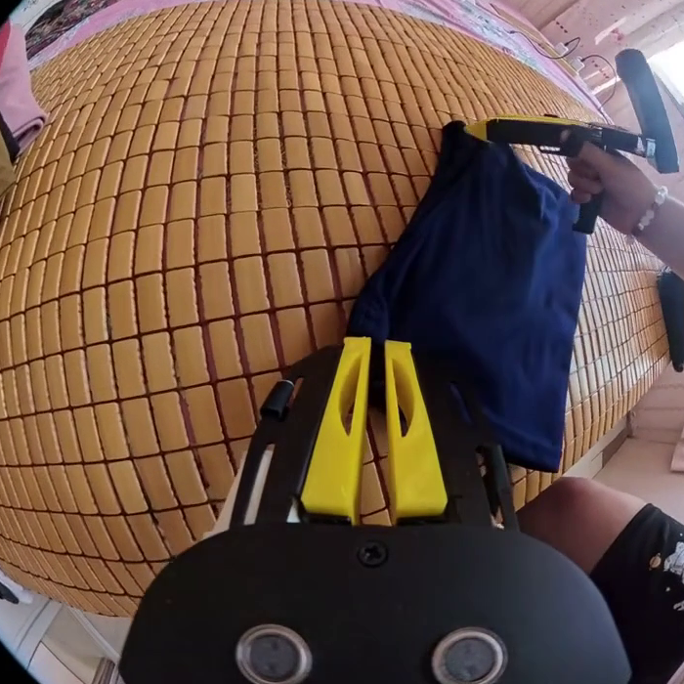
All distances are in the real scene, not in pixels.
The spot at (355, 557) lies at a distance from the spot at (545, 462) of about 22.2 cm.
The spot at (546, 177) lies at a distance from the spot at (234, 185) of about 35.5 cm.
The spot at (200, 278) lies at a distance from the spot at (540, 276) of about 29.1 cm.
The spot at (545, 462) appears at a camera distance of 17.9 cm.
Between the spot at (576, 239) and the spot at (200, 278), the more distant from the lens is the spot at (576, 239).
